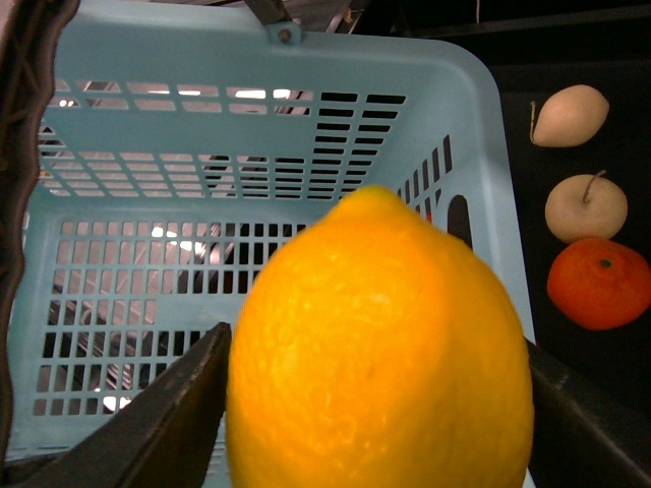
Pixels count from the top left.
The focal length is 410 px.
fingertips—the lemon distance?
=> 3.6 cm
